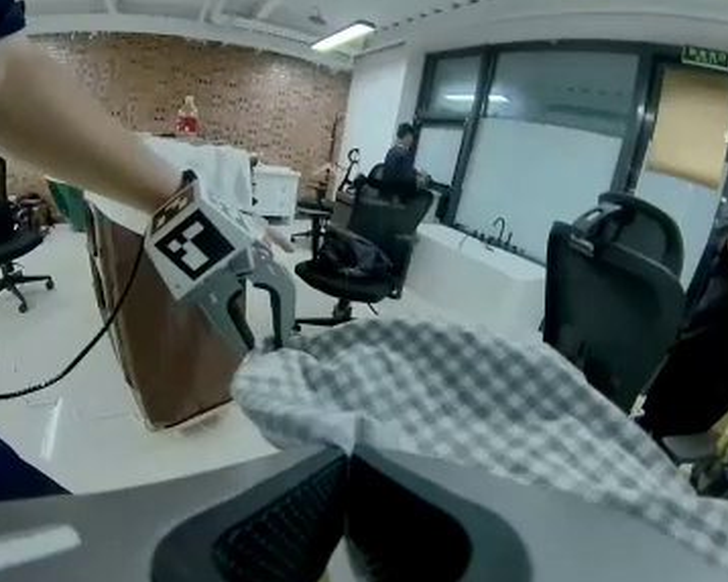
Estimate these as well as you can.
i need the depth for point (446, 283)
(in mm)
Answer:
Around 2620 millimeters.
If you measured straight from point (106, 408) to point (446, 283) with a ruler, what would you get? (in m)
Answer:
Estimated: 2.482 meters.
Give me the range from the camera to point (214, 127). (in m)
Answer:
Around 3.518 meters.
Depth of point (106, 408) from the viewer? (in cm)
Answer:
Around 104.5 centimeters.
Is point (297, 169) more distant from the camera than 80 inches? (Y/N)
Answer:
Y
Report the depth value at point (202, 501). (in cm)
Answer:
Maybe 6.3 centimeters.
